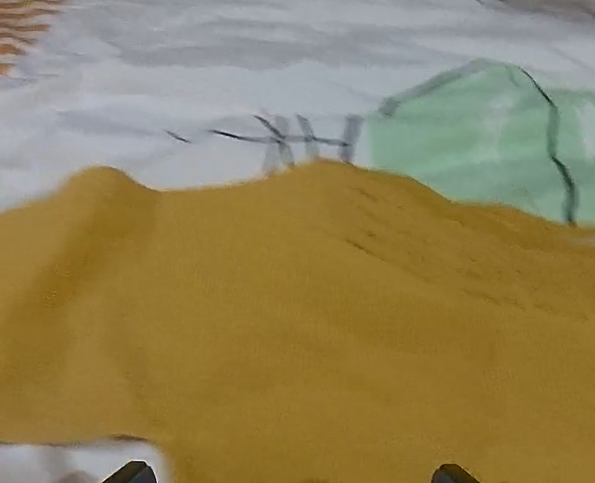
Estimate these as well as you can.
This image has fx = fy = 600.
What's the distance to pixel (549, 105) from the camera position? 356 millimetres
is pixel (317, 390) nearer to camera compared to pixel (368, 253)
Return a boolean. true
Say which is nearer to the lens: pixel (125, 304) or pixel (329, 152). pixel (125, 304)
